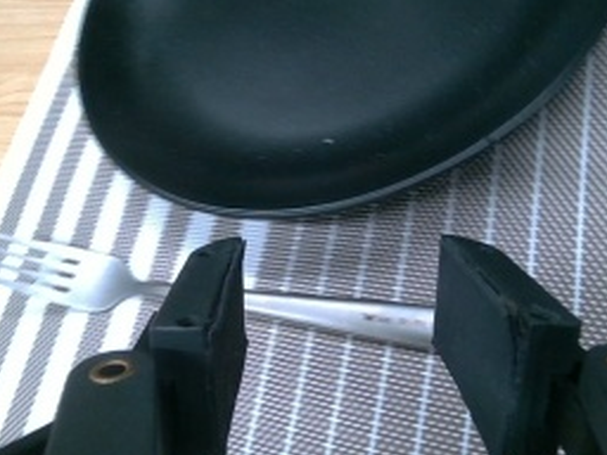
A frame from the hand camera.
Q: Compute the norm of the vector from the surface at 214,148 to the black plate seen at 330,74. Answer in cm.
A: Around 5.3 cm.
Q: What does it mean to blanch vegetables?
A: Boil briefly, then cool in ice water.
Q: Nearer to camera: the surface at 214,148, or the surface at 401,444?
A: The surface at 401,444.
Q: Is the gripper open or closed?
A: Open
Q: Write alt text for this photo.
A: A gripper is poised over a silver fork beside a dark dish on a striped woven placemat.
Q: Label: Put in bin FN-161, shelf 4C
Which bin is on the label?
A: FN-161
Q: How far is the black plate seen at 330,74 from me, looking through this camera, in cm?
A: Around 19.9 cm.
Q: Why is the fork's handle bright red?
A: It isn't red; it's silver.
